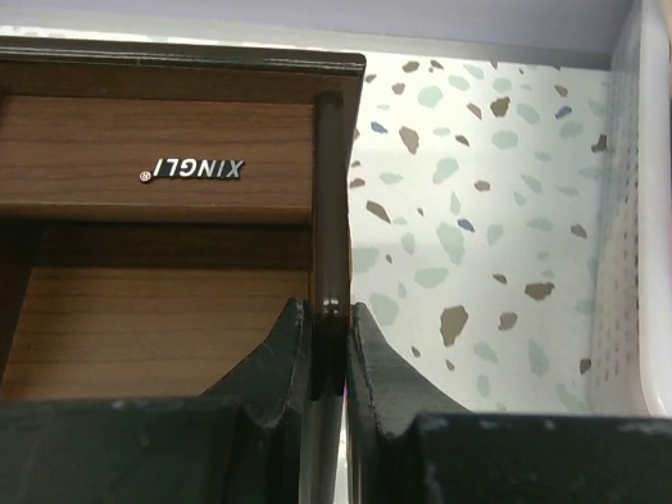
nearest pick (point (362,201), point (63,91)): point (63,91)
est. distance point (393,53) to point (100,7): 20.7 cm
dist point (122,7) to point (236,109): 26.1 cm
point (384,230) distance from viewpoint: 29.9 cm
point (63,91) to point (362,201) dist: 18.3 cm
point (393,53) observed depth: 36.2 cm
